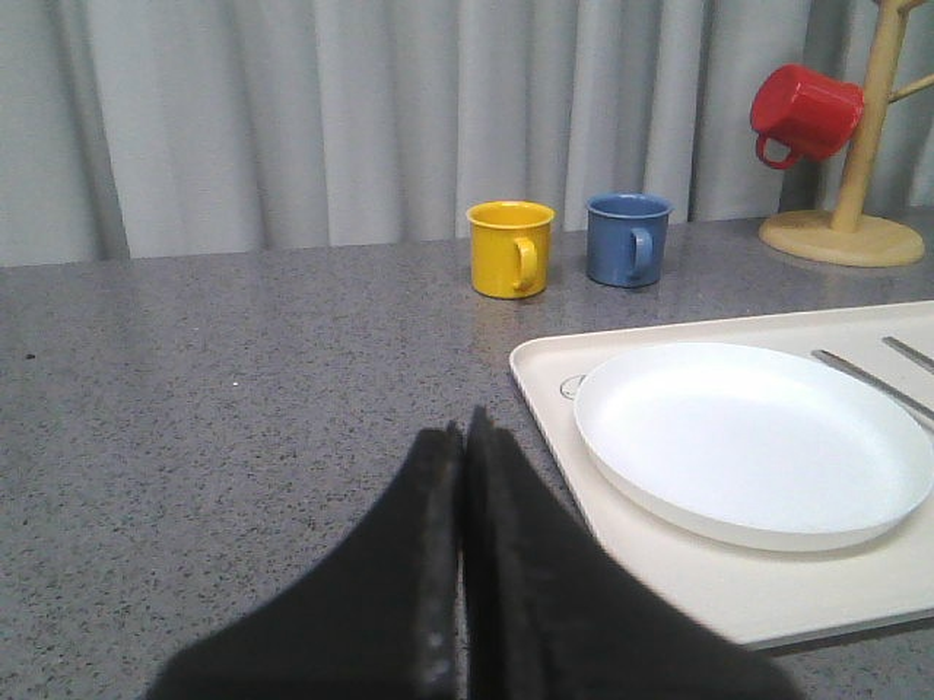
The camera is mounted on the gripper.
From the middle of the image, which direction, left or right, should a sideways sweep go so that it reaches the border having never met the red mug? Left.
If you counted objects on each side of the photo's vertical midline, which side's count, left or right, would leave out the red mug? Left.
